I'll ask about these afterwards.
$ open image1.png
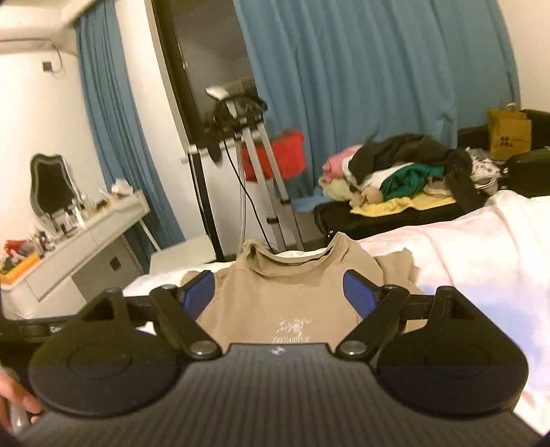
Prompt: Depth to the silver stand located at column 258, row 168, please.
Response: 40.5 inches.

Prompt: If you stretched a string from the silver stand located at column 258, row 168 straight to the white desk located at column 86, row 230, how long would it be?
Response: 37.8 inches.

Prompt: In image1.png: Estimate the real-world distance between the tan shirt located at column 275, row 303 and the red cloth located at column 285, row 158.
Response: 32.4 inches.

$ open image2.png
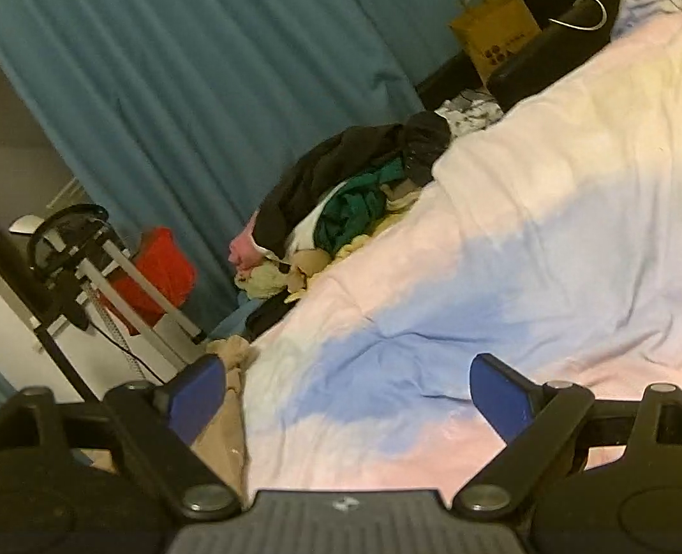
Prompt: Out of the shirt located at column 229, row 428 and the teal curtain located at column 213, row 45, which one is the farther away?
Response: The teal curtain.

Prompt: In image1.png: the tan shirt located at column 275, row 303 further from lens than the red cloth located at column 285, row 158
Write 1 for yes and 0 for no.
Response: 0

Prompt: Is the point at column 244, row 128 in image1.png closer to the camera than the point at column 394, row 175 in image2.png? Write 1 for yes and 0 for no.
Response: 1

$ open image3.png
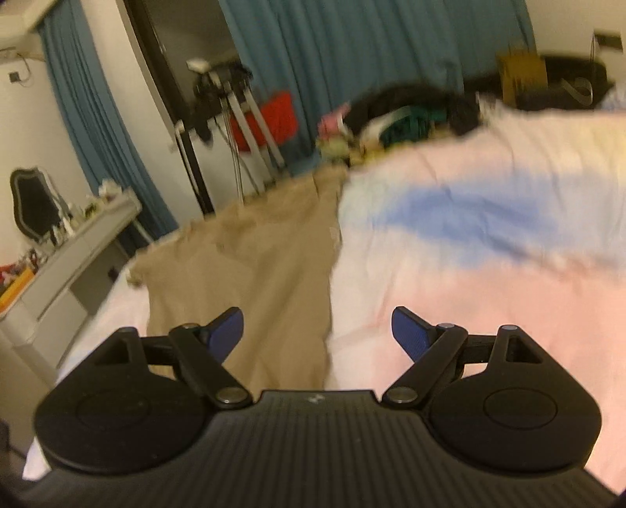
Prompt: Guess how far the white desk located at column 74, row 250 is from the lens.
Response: 41.7 inches.

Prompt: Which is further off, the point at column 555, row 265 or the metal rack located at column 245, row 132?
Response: The metal rack located at column 245, row 132.

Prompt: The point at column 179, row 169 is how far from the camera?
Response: 63.0 inches.

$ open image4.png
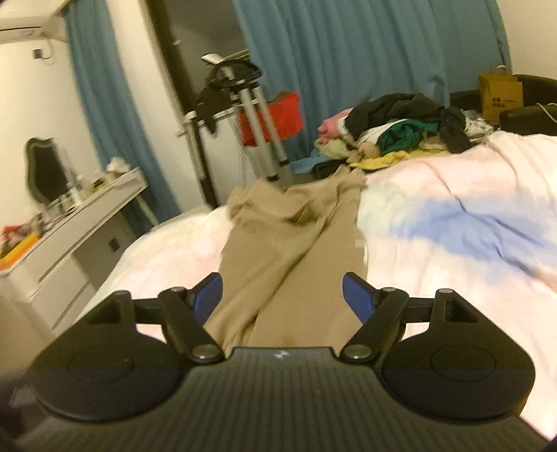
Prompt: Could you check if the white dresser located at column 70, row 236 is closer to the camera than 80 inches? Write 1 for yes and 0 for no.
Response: 1

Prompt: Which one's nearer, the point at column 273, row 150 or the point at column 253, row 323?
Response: The point at column 253, row 323.

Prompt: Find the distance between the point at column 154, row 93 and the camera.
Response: 56.4 inches.

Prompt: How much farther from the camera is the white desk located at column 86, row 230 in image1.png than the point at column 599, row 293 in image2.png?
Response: 29.4 inches.

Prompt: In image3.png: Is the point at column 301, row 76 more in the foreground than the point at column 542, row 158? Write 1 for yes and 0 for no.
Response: 0

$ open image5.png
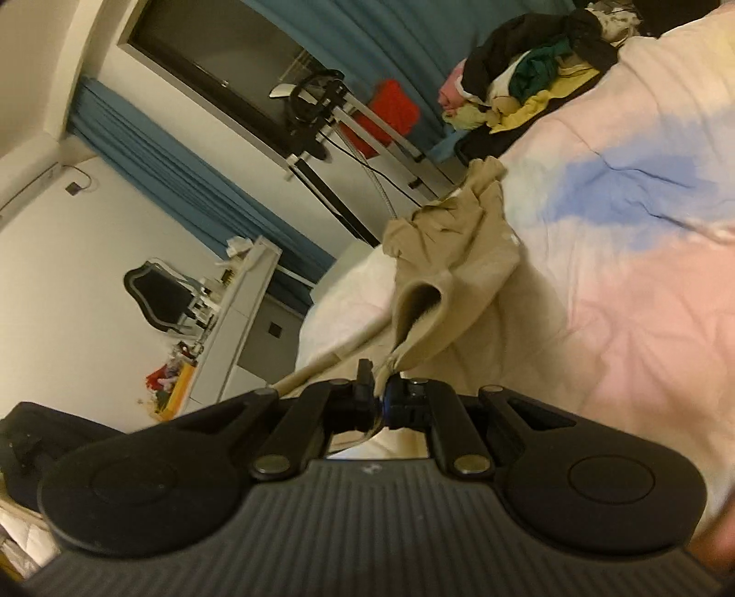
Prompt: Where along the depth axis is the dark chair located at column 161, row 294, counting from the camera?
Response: 61.5 inches.

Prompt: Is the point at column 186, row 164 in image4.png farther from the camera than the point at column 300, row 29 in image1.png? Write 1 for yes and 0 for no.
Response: 1

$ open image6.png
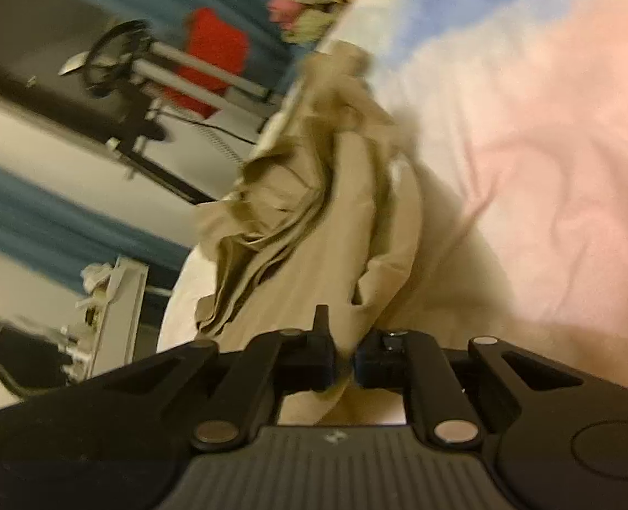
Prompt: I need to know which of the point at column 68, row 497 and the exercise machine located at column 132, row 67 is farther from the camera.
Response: The exercise machine located at column 132, row 67.

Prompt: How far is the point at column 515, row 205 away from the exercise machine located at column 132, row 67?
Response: 40.0 inches.

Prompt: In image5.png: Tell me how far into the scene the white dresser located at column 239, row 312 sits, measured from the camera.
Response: 59.4 inches.

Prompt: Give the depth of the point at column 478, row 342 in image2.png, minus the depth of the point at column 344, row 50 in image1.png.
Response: -29.9 inches.

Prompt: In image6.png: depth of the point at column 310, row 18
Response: 41.2 inches.

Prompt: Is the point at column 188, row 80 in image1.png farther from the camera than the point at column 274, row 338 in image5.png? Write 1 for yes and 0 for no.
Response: 0

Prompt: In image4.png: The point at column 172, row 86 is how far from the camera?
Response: 57.5 inches.

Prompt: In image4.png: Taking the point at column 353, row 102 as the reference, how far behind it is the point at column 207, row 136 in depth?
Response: 8.4 inches.

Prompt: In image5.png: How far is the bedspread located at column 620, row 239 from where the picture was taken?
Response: 13.6 inches.

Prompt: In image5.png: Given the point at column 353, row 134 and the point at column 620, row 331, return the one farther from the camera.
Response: The point at column 353, row 134.

